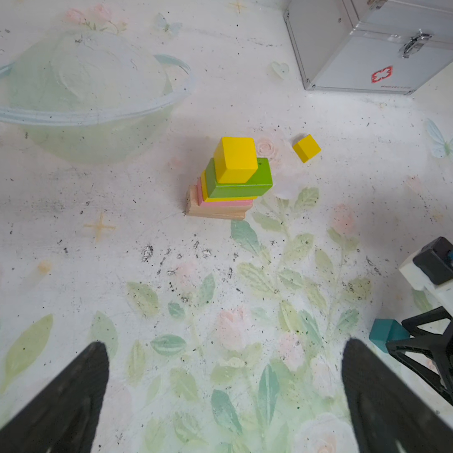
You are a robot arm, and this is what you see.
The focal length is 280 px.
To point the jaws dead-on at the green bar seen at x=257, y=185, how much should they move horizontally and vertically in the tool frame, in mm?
To center the green bar seen at x=257, y=185 on the tool axis, the gripper moves 33 mm right and 25 mm down.
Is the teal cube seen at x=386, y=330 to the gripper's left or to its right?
The answer is right.
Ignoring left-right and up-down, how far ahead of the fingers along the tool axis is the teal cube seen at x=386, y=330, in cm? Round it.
Approximately 19 cm.
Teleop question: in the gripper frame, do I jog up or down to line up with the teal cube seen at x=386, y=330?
In the gripper frame, pointing straight at the teal cube seen at x=386, y=330 requires the gripper to move down.
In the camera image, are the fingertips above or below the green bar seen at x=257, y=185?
The fingertips appear below the green bar seen at x=257, y=185 in the camera image.
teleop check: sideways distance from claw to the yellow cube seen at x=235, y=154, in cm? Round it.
1 cm right to line up with the yellow cube seen at x=235, y=154.
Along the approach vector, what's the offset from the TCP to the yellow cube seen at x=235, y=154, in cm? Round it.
About 17 cm along the axis.
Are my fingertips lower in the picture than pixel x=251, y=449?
No.
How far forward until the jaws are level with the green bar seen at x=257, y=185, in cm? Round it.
About 19 cm, forward only.
